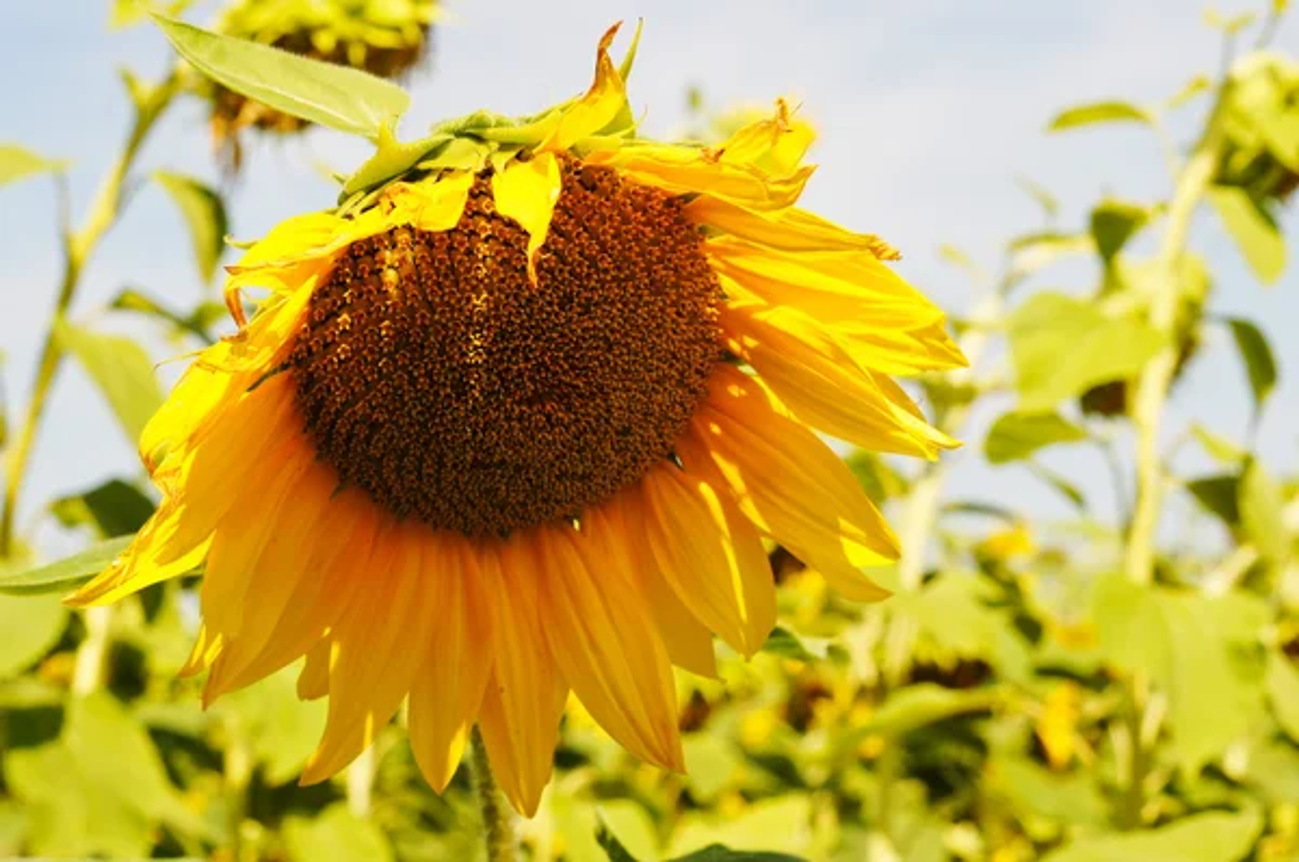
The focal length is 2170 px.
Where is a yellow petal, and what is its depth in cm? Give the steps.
Position in the image: (520, 678)
Edge pixels: (512, 540), (527, 815)
Size in pixels = sqrt((527 - 512)^2 + (815 - 540)^2) = 275 px
Physical size ≈ 8.8 cm
Distance from the camera = focal length * physical size / size in pixels = 2170 * 8.8 / 275 = 69.4 cm
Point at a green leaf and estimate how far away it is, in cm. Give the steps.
Position in the image: (291, 81)
Edge pixels: (154, 20), (399, 115)
Size in pixels = sqrt((399 - 154)^2 + (115 - 20)^2) = 263 px
Physical size ≈ 7.7 cm
Distance from the camera = focal length * physical size / size in pixels = 2170 * 7.7 / 263 = 63.5 cm
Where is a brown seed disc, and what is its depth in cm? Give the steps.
Position in the image: (512, 356)
Edge pixels: (308, 429), (715, 282)
Size in pixels = sqrt((715 - 308)^2 + (429 - 282)^2) = 433 px
Physical size ≈ 13.6 cm
Distance from the camera = focal length * physical size / size in pixels = 2170 * 13.6 / 433 = 68.2 cm
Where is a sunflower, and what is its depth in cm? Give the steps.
Position in the image: (529, 432)
Edge pixels: (74, 601), (893, 256)
Size in pixels = sqrt((893 - 74)^2 + (601 - 256)^2) = 889 px
Physical size ≈ 28.2 cm
Distance from the camera = focal length * physical size / size in pixels = 2170 * 28.2 / 889 = 68.8 cm
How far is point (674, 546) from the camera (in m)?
0.71
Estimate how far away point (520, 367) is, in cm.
67.3
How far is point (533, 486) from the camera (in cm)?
70.5
